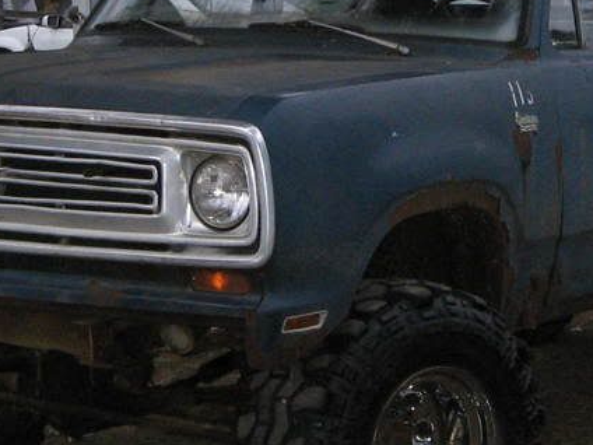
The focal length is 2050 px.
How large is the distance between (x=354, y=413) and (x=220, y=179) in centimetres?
72

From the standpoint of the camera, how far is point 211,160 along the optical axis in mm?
5191

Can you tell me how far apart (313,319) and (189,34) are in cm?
175

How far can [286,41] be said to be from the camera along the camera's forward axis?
6.49 metres

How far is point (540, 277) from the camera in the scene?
626 centimetres

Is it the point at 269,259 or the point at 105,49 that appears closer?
the point at 269,259

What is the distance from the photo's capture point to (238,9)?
6.69m

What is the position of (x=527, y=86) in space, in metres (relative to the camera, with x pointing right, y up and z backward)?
(0.70, 0.41, -6.13)

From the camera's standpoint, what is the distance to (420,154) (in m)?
5.58

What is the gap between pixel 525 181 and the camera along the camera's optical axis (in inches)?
238

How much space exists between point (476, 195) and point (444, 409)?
2.03ft

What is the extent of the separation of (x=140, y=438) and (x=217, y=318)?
256cm

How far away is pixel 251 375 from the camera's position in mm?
5586

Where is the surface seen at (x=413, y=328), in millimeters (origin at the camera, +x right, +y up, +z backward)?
(312, -282, -5453)

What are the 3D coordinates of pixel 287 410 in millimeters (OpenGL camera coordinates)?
(-24, -491, -5346)

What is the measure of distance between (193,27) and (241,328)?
1.87 m

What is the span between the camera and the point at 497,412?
18.9ft

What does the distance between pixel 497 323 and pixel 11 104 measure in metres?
1.47

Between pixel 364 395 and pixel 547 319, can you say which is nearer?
pixel 364 395

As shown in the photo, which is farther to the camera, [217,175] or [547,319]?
[547,319]

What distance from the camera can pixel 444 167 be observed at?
18.5ft
